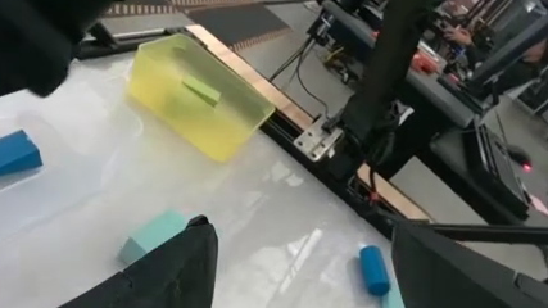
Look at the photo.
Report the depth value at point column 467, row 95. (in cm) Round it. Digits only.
108
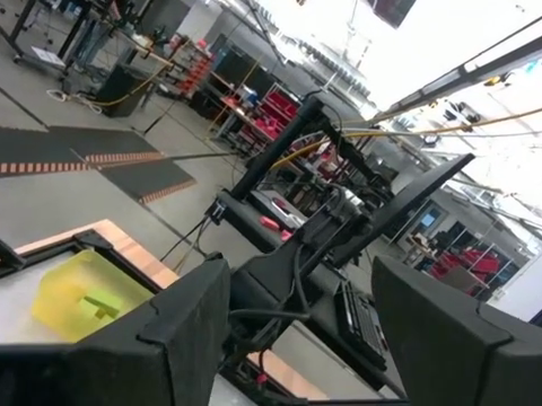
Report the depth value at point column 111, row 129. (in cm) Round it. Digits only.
368
